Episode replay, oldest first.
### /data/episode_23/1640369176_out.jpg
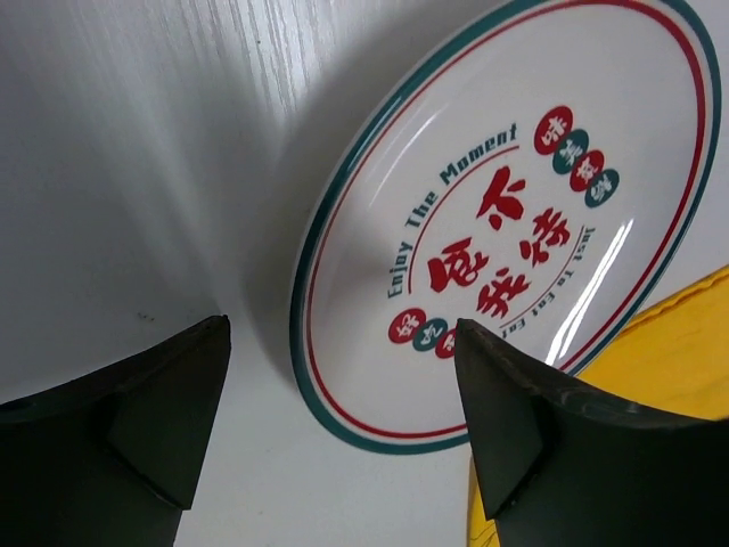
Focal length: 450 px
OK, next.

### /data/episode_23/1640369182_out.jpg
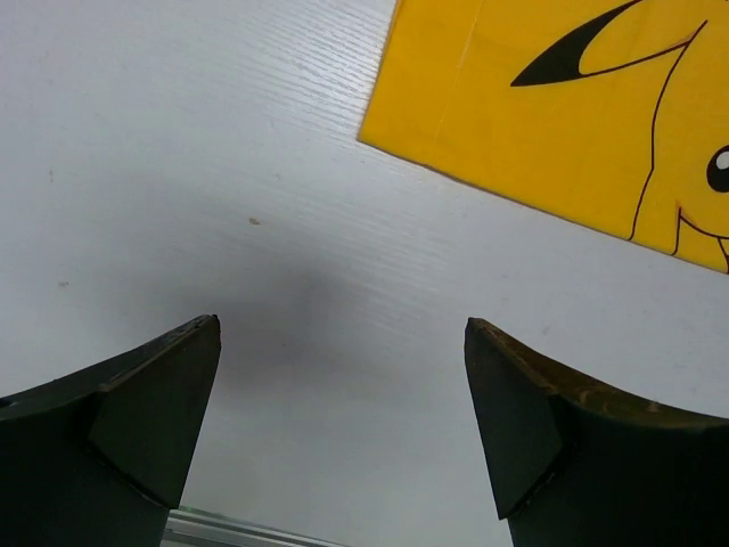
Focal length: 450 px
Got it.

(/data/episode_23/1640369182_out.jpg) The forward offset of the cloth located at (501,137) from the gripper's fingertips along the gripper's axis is 5.7 inches.
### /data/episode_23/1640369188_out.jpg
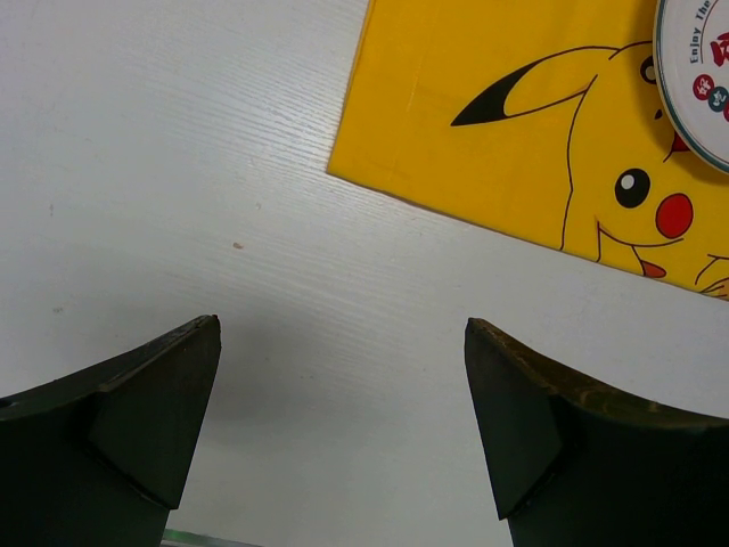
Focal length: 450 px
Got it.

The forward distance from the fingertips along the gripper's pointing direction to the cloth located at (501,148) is 7.3 inches.
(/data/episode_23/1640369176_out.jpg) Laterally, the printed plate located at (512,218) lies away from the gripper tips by 2.8 inches to the right.
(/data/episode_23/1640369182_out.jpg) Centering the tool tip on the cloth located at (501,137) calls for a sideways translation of 3.5 inches to the right.
